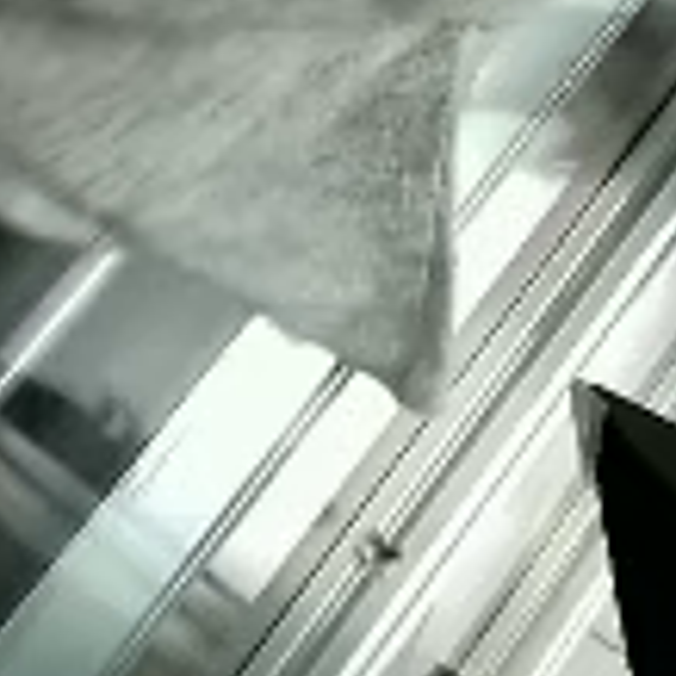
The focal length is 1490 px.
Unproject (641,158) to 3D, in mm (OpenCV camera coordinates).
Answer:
(75, -45, 372)

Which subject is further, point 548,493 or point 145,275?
point 548,493

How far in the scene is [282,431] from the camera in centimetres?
30.0

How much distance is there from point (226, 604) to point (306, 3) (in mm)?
131

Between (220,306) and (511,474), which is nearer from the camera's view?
(220,306)

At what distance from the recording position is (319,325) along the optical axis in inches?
11.53

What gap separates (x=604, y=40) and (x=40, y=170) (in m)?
0.157

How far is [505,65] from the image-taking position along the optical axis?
30.4cm

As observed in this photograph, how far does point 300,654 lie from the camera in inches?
13.36

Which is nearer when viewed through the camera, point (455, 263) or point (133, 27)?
point (133, 27)

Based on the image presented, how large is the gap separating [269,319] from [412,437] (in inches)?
3.02

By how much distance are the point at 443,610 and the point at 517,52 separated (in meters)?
0.167

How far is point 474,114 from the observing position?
304 mm

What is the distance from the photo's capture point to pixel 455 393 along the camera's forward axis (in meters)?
0.355

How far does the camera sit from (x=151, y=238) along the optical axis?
9.77 inches

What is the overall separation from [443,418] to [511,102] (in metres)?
0.081

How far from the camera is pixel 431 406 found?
1.137ft

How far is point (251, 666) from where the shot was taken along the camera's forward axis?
1.103ft

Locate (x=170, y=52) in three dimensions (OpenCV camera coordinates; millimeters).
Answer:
(-27, -46, 236)

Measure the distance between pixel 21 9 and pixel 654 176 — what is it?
0.687ft

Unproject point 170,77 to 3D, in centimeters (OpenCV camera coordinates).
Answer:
(-2.7, -4.2, 23.8)
